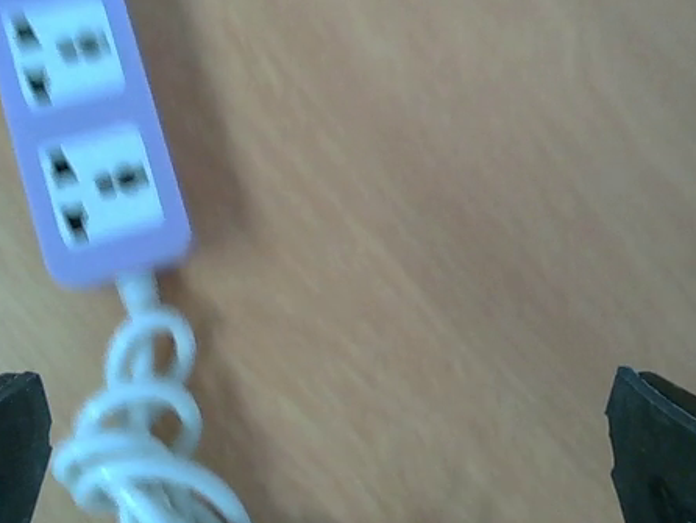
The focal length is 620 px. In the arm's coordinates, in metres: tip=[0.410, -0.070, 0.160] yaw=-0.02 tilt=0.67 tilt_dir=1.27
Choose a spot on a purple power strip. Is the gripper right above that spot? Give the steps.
Purple power strip: pixel (110, 217)
Spot straight below the gripper: (247, 346)
Gap right in the image: about -0.050 m
Gap up in the image: about 0.045 m
Image right, in the arm's axes = (cos(yaw), sin(yaw)) = (cos(-0.02), sin(-0.02)) = (1.000, -0.020)
Image up, in the arm's axes = (-sin(yaw), cos(yaw)) = (0.020, 1.000)
Move = gap right * image right + gap up * image up = -0.050 * (1.000, -0.020) + 0.045 * (0.020, 1.000) = (-0.049, 0.046) m
New position = tip + move = (0.410, -0.070) + (-0.049, 0.046) = (0.361, -0.024) m
Distance to move = sqrt((-0.049)^2 + 0.046^2) = 0.067 m
Lined up (within 0.02 m)? 0.067 >= 0.02, so no
